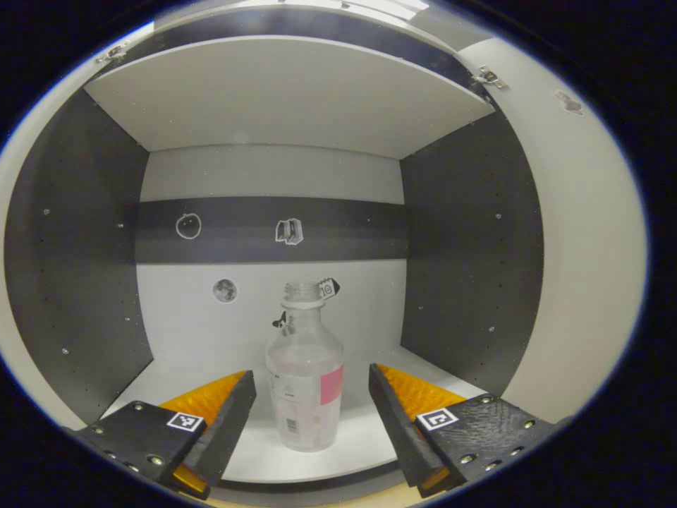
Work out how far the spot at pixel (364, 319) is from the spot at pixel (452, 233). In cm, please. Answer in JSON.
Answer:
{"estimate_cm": 24.2}
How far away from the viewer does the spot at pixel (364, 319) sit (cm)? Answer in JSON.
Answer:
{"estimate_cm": 42.1}
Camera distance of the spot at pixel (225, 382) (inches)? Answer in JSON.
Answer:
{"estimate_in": 4.4}
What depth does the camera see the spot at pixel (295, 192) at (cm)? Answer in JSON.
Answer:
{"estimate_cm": 37.0}
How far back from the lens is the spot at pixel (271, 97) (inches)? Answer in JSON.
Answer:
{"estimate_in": 8.4}
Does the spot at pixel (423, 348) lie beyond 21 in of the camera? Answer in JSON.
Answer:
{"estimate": false}
